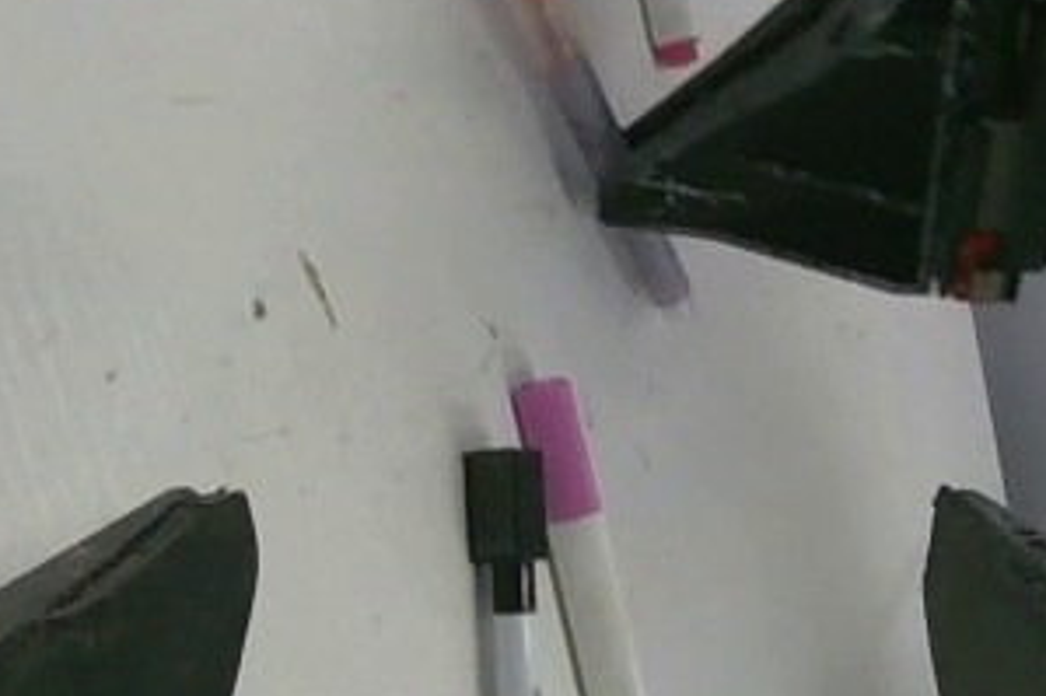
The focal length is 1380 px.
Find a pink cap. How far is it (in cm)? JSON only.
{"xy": [550, 417], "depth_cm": 29.9}
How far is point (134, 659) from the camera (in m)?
0.11
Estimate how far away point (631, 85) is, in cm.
37.1
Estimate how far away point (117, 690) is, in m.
0.11
